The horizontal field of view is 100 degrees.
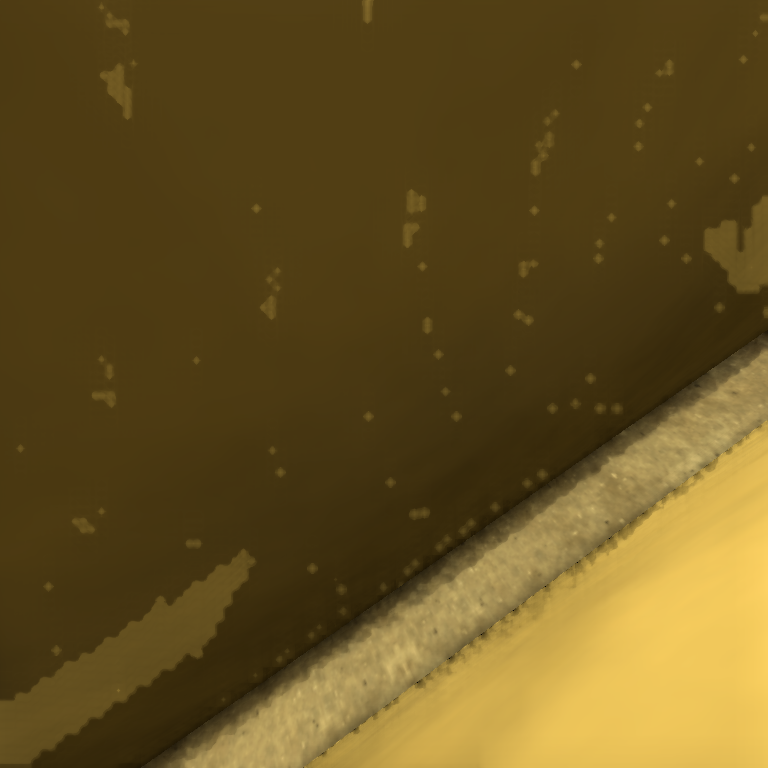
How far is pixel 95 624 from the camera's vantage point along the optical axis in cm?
14.0

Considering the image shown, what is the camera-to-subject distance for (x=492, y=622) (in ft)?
1.40

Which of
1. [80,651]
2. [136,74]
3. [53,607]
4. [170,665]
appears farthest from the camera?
[170,665]

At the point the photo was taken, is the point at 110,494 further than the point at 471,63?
Yes

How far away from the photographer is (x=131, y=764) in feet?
1.24

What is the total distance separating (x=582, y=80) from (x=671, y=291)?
19.3 cm

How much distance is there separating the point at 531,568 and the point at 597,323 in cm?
40.3

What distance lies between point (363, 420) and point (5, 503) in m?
0.10

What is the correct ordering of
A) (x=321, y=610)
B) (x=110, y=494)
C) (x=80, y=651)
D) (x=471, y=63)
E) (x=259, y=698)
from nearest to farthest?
(x=471, y=63) < (x=110, y=494) < (x=80, y=651) < (x=321, y=610) < (x=259, y=698)

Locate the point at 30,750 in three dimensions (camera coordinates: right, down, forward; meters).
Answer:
(-0.221, 0.229, 0.199)

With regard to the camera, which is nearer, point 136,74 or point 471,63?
point 136,74

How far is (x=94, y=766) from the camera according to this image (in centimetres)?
30.0

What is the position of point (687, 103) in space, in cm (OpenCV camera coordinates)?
(10.1, -9.3, 10.6)

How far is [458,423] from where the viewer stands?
7.33 inches

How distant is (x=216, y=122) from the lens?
5.5cm

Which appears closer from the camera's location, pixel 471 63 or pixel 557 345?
pixel 471 63

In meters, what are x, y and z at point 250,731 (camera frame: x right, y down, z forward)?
(-0.175, 0.456, 0.417)

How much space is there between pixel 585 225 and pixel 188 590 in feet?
0.80

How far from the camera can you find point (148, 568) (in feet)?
0.43

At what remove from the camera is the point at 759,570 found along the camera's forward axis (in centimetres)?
7.2

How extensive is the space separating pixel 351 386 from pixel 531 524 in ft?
1.58

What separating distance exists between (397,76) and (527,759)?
0.458 feet

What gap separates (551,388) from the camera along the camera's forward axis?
0.22m
